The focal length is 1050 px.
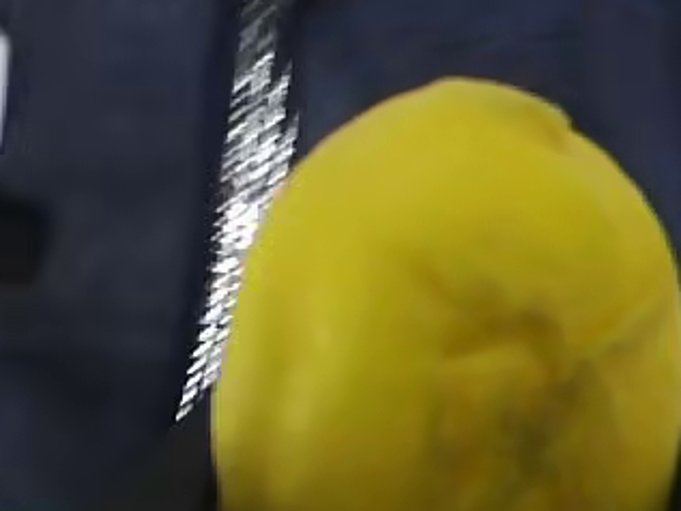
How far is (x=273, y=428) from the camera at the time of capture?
0.090m

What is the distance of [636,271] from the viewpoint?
0.093 meters

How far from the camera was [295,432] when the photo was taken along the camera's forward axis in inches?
3.49

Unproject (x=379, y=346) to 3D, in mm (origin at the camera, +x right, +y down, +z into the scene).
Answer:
(3, 8, 88)

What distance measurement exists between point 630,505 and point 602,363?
0.013 meters

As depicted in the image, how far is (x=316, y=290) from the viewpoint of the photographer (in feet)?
0.294

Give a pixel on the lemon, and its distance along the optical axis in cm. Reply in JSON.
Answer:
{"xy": [456, 432], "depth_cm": 8.8}

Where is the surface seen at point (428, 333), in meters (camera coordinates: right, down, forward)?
(0.007, 0.007, 0.088)

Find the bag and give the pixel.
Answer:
(617, 20)

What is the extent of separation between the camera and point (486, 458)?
88mm

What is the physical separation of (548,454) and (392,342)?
17 mm

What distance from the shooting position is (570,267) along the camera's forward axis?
90 millimetres

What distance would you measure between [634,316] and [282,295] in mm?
31

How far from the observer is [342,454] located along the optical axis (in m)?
0.088

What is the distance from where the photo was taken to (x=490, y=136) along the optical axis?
9.5 centimetres
